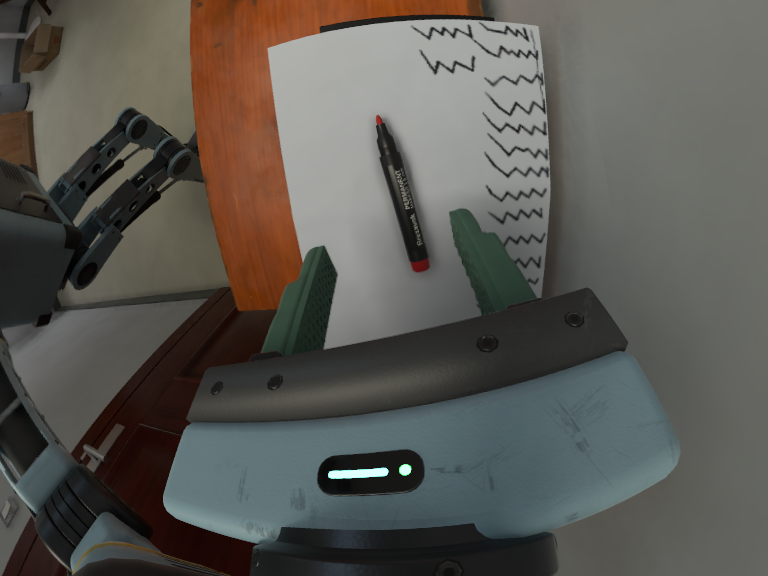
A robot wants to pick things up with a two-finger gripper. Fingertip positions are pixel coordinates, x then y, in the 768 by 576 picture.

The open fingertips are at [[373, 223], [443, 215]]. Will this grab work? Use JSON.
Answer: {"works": true}

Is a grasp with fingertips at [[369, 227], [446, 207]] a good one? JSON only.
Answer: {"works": true}

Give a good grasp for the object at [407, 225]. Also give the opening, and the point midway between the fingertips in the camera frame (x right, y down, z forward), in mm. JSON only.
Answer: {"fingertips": [[376, 201], [426, 187]], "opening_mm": 39, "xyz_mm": [13, -70, 212]}

